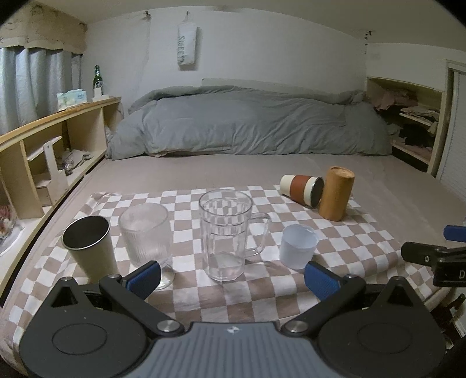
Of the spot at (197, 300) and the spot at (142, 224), the spot at (142, 224) is higher.
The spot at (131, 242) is 10 cm above the bed.
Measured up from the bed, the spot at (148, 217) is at 11 cm.
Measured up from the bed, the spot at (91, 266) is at 6 cm.
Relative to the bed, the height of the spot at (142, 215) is 11 cm.
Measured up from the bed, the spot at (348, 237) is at 0 cm.
